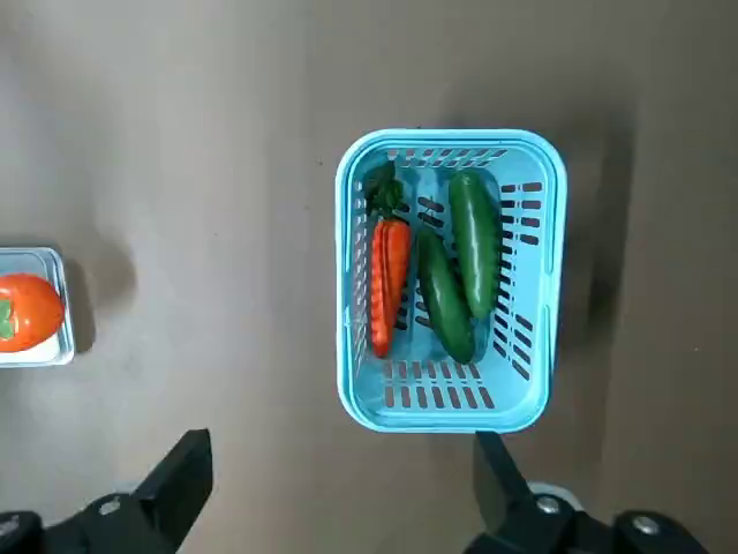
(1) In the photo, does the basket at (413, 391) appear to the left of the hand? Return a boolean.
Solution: False
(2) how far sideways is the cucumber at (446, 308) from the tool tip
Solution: Right 91 mm.
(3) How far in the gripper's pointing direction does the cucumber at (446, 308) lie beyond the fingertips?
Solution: 336 mm.
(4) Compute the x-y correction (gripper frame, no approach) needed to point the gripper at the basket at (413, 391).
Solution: Right 53 mm, down 103 mm.
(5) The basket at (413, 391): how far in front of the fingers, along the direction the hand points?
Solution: 312 mm.
